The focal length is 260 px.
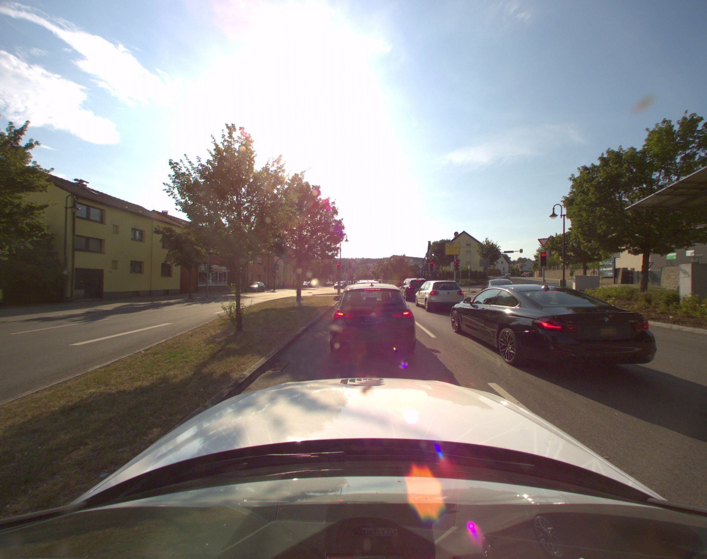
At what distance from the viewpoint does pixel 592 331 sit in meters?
3.85

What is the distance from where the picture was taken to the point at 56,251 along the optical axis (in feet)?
57.1

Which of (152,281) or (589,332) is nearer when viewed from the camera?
(589,332)

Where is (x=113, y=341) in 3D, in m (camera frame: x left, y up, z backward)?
(6.28, -1.61, -6.77)

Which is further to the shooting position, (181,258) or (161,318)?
(181,258)

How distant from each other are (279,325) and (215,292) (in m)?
29.0

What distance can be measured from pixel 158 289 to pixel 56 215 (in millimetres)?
9319

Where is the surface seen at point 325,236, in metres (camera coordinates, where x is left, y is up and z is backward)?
(2.00, 2.49, -16.12)

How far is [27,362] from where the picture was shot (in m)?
5.10

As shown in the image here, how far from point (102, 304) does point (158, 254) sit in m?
8.76

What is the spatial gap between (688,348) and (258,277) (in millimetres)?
49983

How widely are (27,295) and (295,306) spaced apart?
55.6 feet

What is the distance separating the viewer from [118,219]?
20.9 m

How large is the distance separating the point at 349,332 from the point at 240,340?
9.19 ft

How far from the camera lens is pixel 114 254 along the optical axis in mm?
20642

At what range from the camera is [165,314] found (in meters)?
12.9

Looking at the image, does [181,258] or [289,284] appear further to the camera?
[289,284]

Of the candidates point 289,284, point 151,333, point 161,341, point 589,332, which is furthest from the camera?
point 289,284

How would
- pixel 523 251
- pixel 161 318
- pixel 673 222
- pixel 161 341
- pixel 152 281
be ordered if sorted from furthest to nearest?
pixel 523 251
pixel 152 281
pixel 673 222
pixel 161 318
pixel 161 341

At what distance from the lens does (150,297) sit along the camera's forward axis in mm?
23676

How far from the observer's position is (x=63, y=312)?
44.2 ft

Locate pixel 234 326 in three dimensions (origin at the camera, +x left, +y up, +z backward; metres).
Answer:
(3.52, -1.34, -7.48)

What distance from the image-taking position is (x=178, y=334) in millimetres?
7420
